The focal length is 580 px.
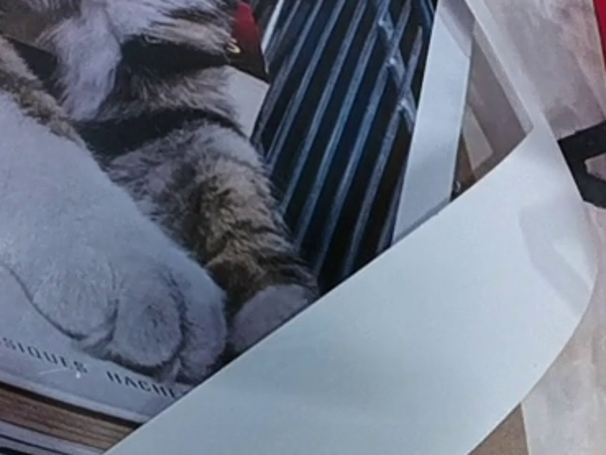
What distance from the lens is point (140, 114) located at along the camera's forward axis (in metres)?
0.122

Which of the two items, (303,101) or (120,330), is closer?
(120,330)

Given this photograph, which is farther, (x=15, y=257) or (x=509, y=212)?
(x=509, y=212)

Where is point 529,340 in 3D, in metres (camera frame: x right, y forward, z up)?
(0.069, 0.166, -0.034)

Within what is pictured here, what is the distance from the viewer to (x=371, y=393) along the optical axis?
0.441ft

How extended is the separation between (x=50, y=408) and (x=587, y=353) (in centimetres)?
18.2

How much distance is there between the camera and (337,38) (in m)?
0.156

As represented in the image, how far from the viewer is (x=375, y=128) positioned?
155 millimetres

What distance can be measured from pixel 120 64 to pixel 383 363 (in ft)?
0.306

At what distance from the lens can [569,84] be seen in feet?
0.748

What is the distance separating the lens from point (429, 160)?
16.2 cm

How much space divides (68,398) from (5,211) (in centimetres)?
3.8

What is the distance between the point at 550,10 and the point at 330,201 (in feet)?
0.550

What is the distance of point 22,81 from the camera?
0.360 ft

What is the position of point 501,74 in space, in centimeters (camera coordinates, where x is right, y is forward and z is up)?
(6.9, 19.2, 5.5)

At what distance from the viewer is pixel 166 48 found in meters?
0.129

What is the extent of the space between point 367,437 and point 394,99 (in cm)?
9.2

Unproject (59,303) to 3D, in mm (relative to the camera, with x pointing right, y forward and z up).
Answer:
(-47, 105, -14)

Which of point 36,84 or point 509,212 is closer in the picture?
point 36,84

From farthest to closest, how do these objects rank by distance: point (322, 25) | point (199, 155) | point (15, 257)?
point (322, 25) → point (199, 155) → point (15, 257)

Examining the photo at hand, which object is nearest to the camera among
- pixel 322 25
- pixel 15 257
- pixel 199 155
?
pixel 15 257

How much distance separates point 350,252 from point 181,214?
4.3 cm

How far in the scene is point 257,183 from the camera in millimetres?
133
